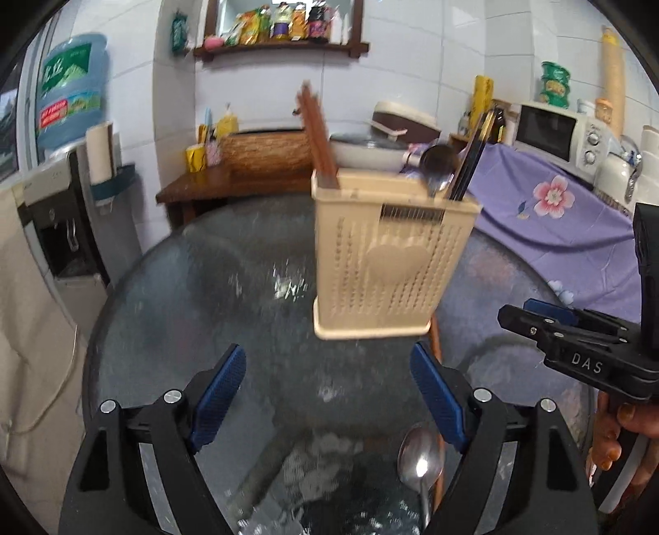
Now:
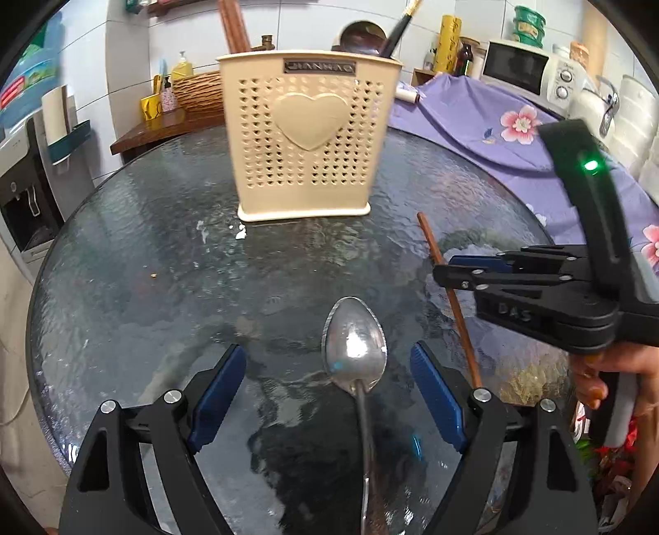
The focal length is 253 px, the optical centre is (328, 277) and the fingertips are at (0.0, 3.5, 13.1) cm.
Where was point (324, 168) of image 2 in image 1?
[400, 297]
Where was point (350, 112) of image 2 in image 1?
[431, 253]
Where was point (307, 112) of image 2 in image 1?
[396, 256]
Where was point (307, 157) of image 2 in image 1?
[387, 289]
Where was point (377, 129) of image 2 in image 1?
[450, 264]
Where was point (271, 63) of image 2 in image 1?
[369, 210]
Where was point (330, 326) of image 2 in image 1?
[406, 443]
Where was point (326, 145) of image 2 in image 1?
[406, 280]
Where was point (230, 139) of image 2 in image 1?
[320, 267]
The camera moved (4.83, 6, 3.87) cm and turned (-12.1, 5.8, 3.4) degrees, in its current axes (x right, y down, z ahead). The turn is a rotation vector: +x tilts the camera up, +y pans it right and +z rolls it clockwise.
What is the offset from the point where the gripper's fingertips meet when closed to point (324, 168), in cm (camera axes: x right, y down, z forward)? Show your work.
Same point in image 1: (400, 297)
Lens distortion: too large to triangulate
Estimated depth ~ 20.6 cm
Right of the camera ~ -0.4 cm
Down from the camera ~ -9.5 cm
Offset = (right, down, depth) - fingertips = (-0.4, -9.5, 20.6) - (0.0, 3.5, 13.1) = (-0.4, -13.0, 7.5) cm
Between the fingers? no
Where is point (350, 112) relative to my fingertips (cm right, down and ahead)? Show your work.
Same point in image 1: (431, 253)
Lens distortion: too large to triangulate
Estimated depth ~ 16.6 cm
Right of the camera ~ 1.7 cm
Down from the camera ~ -12.8 cm
Offset = (right, down, depth) - fingertips = (1.7, -12.8, 16.6) - (0.0, 3.5, 13.1) = (1.7, -16.3, 3.5) cm
Between the fingers? no
